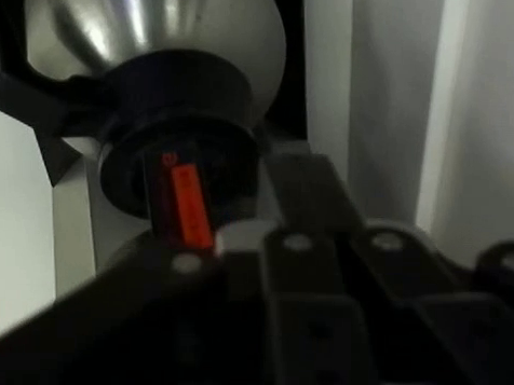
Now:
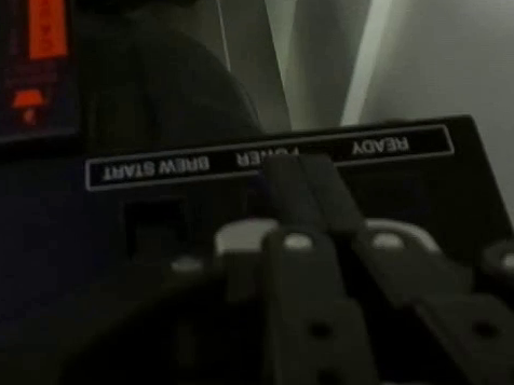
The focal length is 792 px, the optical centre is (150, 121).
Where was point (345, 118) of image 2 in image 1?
hidden
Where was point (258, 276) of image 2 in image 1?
on the gripper
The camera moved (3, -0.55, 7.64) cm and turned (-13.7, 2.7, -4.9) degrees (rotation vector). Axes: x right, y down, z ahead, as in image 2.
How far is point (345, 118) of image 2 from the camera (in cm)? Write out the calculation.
Same point in image 1: hidden, so can't triangulate
Depth: about 55.1 cm
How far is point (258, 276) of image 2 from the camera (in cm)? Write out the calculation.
Same point in image 1: it moves with the camera, so can't triangulate
Depth: about 12.5 cm
